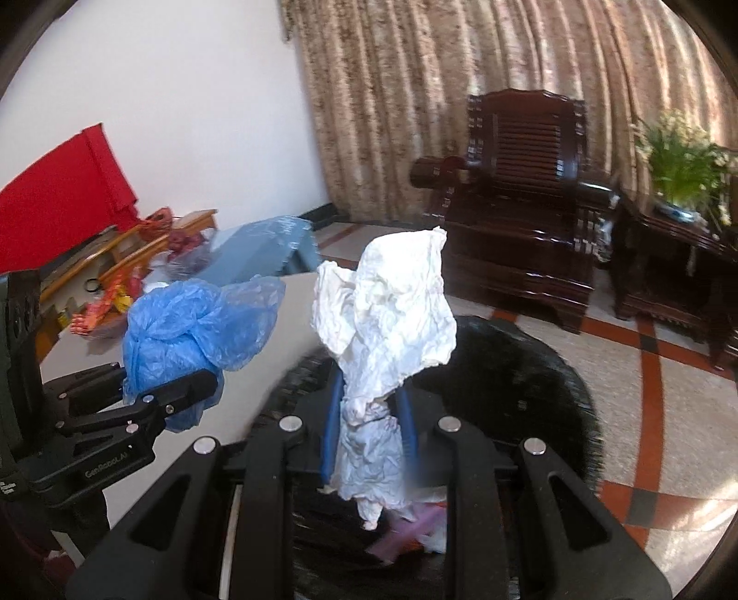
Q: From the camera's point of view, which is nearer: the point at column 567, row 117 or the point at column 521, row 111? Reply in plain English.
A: Comparing the point at column 567, row 117 with the point at column 521, row 111, the nearer to the camera is the point at column 567, row 117.
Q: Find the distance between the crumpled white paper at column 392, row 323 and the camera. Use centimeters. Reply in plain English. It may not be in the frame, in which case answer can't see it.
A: The crumpled white paper at column 392, row 323 sits 11 cm from the camera.
